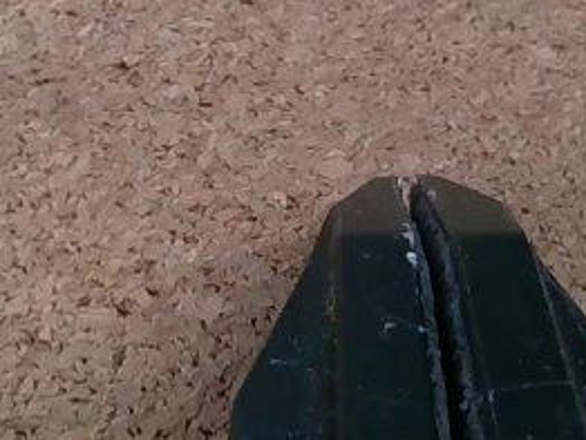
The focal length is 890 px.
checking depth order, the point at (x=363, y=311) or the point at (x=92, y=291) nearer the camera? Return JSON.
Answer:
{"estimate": "point at (x=363, y=311)"}
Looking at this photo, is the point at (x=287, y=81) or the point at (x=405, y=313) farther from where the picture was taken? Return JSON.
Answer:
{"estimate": "point at (x=287, y=81)"}
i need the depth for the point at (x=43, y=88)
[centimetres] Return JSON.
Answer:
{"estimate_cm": 11.8}
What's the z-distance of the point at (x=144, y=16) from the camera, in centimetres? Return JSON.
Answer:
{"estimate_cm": 12.7}
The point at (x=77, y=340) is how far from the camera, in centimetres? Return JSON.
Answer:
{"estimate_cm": 9.8}
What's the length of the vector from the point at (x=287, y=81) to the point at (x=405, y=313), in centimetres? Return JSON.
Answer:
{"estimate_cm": 5.6}
